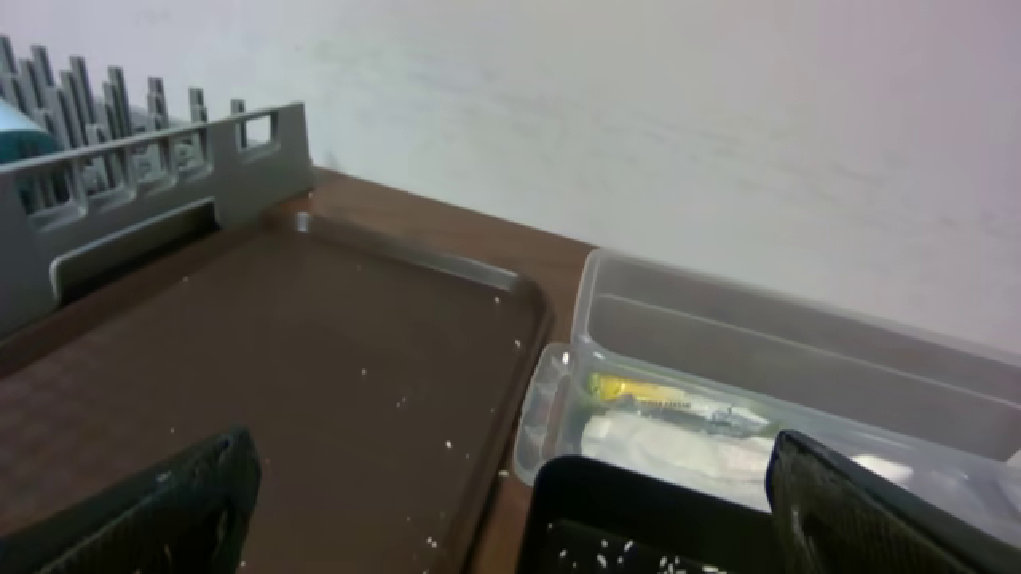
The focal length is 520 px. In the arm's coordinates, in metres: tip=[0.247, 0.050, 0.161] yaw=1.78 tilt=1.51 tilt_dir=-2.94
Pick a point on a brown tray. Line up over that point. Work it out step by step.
Brown tray: pixel (327, 335)
Going straight down, the gripper lands: below the image
Error right in the image ~ -0.112 m
Error up in the image ~ 0.249 m
Image right, in the arm's axes = (cos(yaw), sin(yaw)) = (cos(1.78), sin(1.78)) = (-0.208, 0.978)
Image up, in the arm's axes = (-sin(yaw), cos(yaw)) = (-0.978, -0.208)
Move = error right * image right + error up * image up = -0.112 * (-0.208, 0.978) + 0.249 * (-0.978, -0.208) = (-0.220, -0.161) m
Goal = tip + move = (0.247, 0.050) + (-0.220, -0.161) = (0.027, -0.111) m
Length of the move = sqrt((-0.220)**2 + (-0.161)**2) = 0.273 m
Lined up before moving (within 0.02 m)? 0.273 >= 0.02, so no
